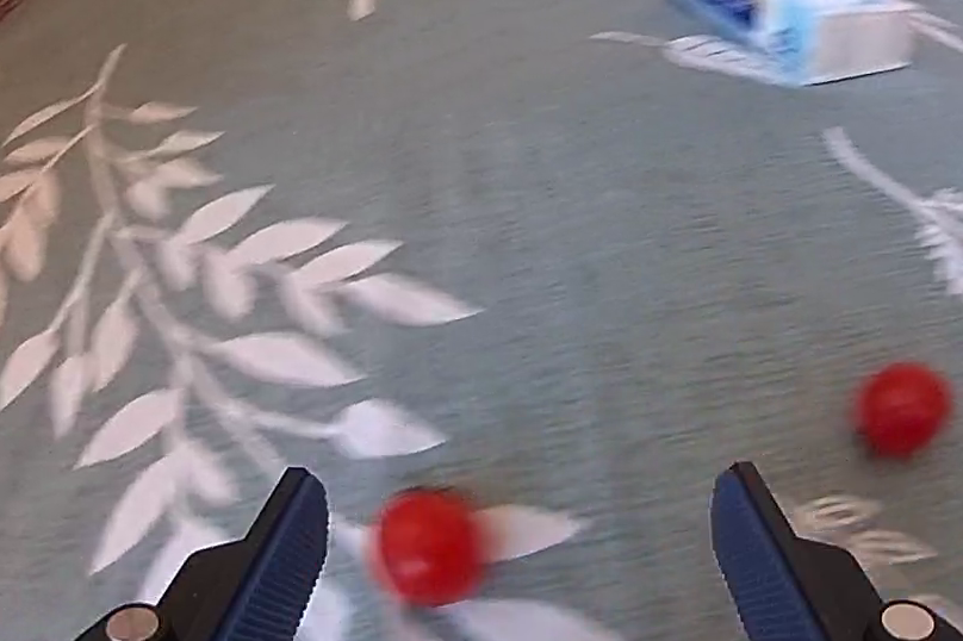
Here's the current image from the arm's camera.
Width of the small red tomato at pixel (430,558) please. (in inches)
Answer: 0.9 inches
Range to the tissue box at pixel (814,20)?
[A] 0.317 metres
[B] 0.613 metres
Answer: A
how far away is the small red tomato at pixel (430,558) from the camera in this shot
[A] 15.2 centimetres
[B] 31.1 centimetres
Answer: A
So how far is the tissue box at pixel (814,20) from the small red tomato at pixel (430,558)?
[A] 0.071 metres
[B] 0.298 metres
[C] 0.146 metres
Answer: B
